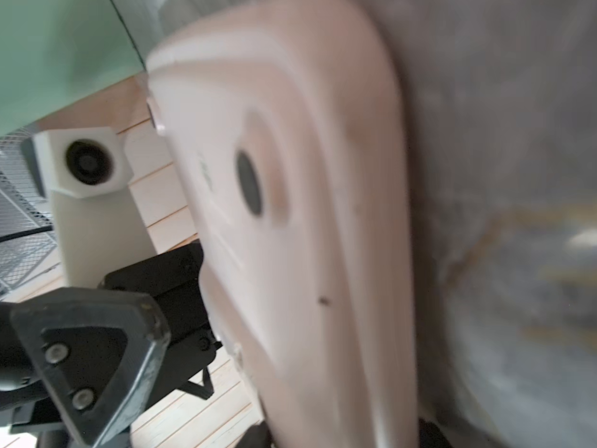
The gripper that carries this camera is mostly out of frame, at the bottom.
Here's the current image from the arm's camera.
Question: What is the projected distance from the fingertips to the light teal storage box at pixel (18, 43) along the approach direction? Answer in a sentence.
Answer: The forward offset of the light teal storage box from the gripper's fingertips along the tool axis is 0.138 m.

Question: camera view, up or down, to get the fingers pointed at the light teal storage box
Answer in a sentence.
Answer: Judging by the wrist camera, the tool tip reaches alignment with the light teal storage box by moving up.

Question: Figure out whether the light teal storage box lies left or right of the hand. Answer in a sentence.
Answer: With the gripper as reference, the light teal storage box sits to the left.

